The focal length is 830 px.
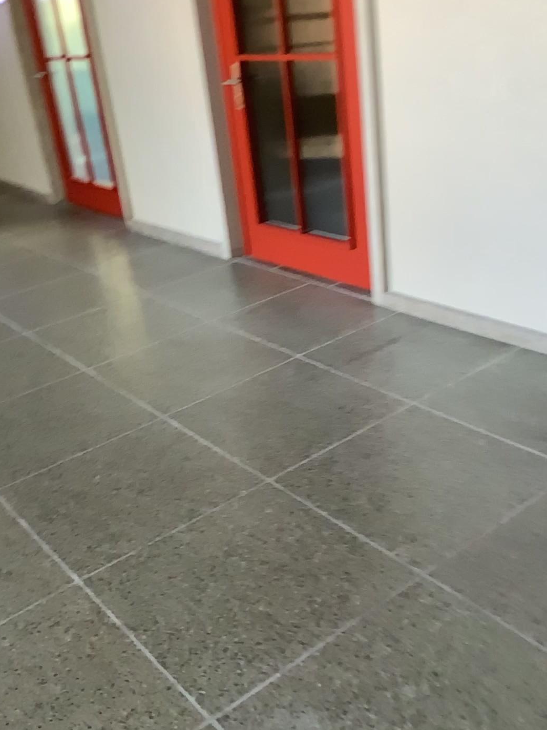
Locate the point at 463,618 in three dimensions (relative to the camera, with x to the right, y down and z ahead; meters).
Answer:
(0.47, 0.62, 2.04)

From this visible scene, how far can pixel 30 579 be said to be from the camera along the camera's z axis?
238 cm

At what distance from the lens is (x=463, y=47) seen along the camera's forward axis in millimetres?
3158

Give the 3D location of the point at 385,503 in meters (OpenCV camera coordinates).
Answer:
(0.33, 0.42, 2.50)

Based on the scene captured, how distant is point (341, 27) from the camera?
140 inches

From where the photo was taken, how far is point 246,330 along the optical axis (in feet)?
12.7

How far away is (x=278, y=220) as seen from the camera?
15.0ft

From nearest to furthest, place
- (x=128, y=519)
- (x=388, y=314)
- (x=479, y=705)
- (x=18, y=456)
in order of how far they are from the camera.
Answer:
1. (x=479, y=705)
2. (x=128, y=519)
3. (x=18, y=456)
4. (x=388, y=314)

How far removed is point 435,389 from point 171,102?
270 cm

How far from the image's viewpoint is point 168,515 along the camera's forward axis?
8.47ft

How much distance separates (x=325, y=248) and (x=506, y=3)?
1.59 meters

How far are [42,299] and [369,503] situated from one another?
8.96 ft

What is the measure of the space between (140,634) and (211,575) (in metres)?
0.27

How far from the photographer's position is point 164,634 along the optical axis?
2115mm

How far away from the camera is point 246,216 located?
4.75 m

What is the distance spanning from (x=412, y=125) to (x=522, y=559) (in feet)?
6.57

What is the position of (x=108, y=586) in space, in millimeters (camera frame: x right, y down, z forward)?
(-456, 616, 2305)

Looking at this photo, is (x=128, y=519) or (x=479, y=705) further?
(x=128, y=519)

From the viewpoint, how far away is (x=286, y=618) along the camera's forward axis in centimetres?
212

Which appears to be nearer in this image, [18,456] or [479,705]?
[479,705]

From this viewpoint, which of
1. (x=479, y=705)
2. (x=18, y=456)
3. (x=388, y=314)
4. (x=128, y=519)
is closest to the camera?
(x=479, y=705)

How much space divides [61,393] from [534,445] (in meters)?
1.90
